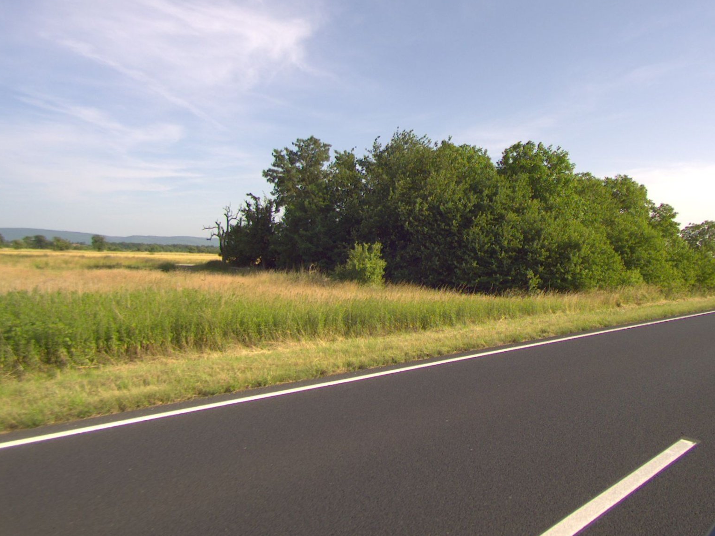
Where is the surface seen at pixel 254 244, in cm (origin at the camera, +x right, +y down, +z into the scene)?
(-1111, -241, 5095)

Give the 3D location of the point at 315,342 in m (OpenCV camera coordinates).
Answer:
(-0.94, 1.61, 10.59)

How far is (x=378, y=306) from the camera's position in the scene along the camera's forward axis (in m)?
13.5

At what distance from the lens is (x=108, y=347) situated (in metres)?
9.21

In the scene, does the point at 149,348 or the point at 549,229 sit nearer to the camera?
the point at 149,348

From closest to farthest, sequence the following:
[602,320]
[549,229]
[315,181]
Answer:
[602,320], [549,229], [315,181]

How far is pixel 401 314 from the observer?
45.0ft

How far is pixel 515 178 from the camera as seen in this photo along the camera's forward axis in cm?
3163

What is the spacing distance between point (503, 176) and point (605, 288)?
11.1 meters

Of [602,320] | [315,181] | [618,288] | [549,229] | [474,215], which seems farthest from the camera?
[315,181]

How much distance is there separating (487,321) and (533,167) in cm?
2201

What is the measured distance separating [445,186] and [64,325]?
27798 millimetres

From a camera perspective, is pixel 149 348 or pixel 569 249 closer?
pixel 149 348

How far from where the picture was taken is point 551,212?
1213 inches

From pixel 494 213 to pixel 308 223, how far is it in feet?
70.1

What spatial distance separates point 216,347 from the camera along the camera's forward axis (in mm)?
10401

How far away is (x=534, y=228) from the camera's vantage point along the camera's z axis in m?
27.4

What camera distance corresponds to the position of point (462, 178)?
34466 mm

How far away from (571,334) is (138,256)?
73193 mm

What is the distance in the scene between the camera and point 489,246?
27893 millimetres

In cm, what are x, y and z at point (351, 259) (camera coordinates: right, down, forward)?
(-31, -52, 2887)

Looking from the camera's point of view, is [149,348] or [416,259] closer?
[149,348]

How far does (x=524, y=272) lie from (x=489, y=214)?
481 centimetres
